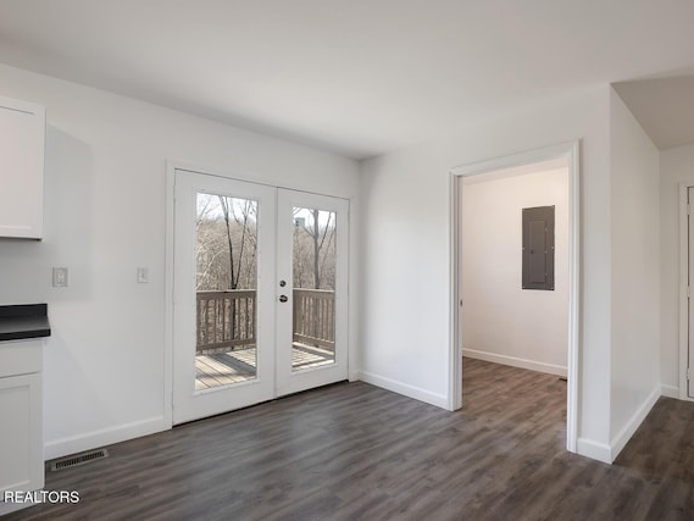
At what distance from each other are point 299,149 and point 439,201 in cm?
147

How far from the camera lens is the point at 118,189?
281 cm

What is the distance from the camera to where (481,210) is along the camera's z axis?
531cm

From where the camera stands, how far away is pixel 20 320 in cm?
234

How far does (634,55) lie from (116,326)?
12.1 ft

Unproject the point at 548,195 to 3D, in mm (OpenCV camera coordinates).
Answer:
(2468, -792, 4644)

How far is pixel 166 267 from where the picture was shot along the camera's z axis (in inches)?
118

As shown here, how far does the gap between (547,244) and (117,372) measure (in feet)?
15.0

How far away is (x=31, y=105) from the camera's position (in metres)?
2.23

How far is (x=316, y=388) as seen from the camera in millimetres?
3965

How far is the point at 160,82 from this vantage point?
2.61m

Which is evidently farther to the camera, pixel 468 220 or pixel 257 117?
pixel 468 220

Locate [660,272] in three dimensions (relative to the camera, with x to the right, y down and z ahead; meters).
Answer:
(3.17, 0.12, 3.80)

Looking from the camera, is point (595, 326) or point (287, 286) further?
point (287, 286)

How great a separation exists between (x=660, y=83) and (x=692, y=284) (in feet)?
7.46

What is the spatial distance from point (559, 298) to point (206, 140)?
13.7 feet

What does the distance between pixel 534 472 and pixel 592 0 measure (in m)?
2.57

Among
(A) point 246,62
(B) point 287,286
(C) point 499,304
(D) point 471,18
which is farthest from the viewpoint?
(C) point 499,304

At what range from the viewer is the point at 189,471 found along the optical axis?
2395mm

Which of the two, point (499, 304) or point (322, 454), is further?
point (499, 304)

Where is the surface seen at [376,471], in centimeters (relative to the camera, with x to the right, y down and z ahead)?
(18, 131, 238)

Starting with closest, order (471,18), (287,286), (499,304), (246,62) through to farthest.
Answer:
(471,18) → (246,62) → (287,286) → (499,304)

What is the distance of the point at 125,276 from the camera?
283 cm
